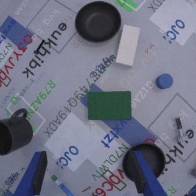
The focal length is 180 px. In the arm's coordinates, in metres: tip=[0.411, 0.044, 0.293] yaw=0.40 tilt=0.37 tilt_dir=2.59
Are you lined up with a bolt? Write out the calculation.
Bolt: pixel (180, 131)
Where the gripper would land: (114, 112)
Offset right in the picture ≈ 0.146 m
Offset up in the picture ≈ -0.041 m
Picture right, in the arm's axes = (cos(yaw), sin(yaw)) = (cos(0.40), sin(0.40)) = (0.921, 0.389)
Picture up, in the arm's axes = (-sin(yaw), cos(yaw)) = (-0.389, 0.921)
Move = offset right × picture right + offset up × picture up = 0.146 × (0.921, 0.389) + (-0.041) × (-0.389, 0.921) = (0.150, 0.019) m
New position = tip + move = (0.411, 0.044) + (0.150, 0.019) = (0.561, 0.063) m
Length of the move = √(0.150² + 0.019²) = 0.151 m
Lined up (within 0.02 m)? 0.151 ≥ 0.02, so no
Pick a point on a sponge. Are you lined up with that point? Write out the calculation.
Sponge: pixel (109, 105)
Where the gripper would land: (114, 112)
Offset right in the picture ≈ -0.008 m
Offset up in the picture ≈ 0.014 m
Picture right, in the arm's axes = (cos(yaw), sin(yaw)) = (cos(0.40), sin(0.40)) = (0.921, 0.389)
Picture up, in the arm's axes = (-sin(yaw), cos(yaw)) = (-0.389, 0.921)
Move = offset right × picture right + offset up × picture up = -0.008 × (0.921, 0.389) + 0.014 × (-0.389, 0.921) = (-0.013, 0.010) m
New position = tip + move = (0.411, 0.044) + (-0.013, 0.010) = (0.398, 0.054) m
Length of the move = √((-0.013)² + 0.010²) = 0.016 m
Lined up (within 0.02 m)? 0.016 < 0.02, so yes
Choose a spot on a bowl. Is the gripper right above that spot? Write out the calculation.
Bowl: pixel (150, 157)
Where the gripper would land: (114, 112)
Offset right in the picture ≈ 0.085 m
Offset up in the picture ≈ -0.102 m
Picture right, in the arm's axes = (cos(yaw), sin(yaw)) = (cos(0.40), sin(0.40)) = (0.921, 0.389)
Picture up, in the arm's axes = (-sin(yaw), cos(yaw)) = (-0.389, 0.921)
Move = offset right × picture right + offset up × picture up = 0.085 × (0.921, 0.389) + (-0.102) × (-0.389, 0.921) = (0.118, -0.061) m
New position = tip + move = (0.411, 0.044) + (0.118, -0.061) = (0.529, -0.017) m
Length of the move = √(0.118² + (-0.061)²) = 0.133 m
Lined up (within 0.02 m)? 0.133 ≥ 0.02, so no
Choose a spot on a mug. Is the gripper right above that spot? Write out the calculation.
Mug: pixel (3, 135)
Where the gripper would land: (114, 112)
Offset right in the picture ≈ -0.274 m
Offset up in the picture ≈ -0.065 m
Picture right, in the arm's axes = (cos(yaw), sin(yaw)) = (cos(0.40), sin(0.40)) = (0.921, 0.389)
Picture up, in the arm's axes = (-sin(yaw), cos(yaw)) = (-0.389, 0.921)
Move = offset right × picture right + offset up × picture up = -0.274 × (0.921, 0.389) + (-0.065) × (-0.389, 0.921) = (-0.227, -0.166) m
New position = tip + move = (0.411, 0.044) + (-0.227, -0.166) = (0.184, -0.122) m
Length of the move = √((-0.227)² + (-0.166)²) = 0.281 m
Lined up (within 0.02 m)? 0.281 ≥ 0.02, so no
